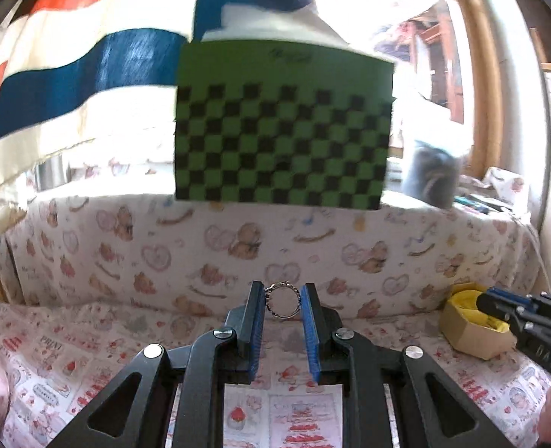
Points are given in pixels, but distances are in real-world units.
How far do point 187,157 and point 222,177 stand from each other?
32mm

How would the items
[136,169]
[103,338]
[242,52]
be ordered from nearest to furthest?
[242,52] < [103,338] < [136,169]

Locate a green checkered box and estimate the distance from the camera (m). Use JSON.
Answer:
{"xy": [282, 128], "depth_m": 0.156}

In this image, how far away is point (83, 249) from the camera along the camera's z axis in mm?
206

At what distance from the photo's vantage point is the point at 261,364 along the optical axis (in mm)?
180

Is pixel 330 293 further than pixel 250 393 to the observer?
Yes

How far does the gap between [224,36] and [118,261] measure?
0.817ft

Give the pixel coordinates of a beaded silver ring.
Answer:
[282, 301]

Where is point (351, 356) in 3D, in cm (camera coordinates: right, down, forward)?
(2.5, 4.3, 6.4)

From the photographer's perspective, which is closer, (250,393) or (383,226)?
(250,393)

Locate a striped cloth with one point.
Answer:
(74,79)

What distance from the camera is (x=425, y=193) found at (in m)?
0.227

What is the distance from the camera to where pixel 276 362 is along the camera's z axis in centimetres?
18.5

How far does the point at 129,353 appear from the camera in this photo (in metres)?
0.163

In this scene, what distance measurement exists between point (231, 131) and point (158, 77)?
107 mm

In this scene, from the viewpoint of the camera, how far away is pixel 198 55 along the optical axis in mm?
132

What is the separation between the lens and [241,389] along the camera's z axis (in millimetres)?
152

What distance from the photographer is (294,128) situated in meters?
0.156

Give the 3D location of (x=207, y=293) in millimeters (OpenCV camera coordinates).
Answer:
(-72, 73, 228)

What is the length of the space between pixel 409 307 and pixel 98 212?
384mm
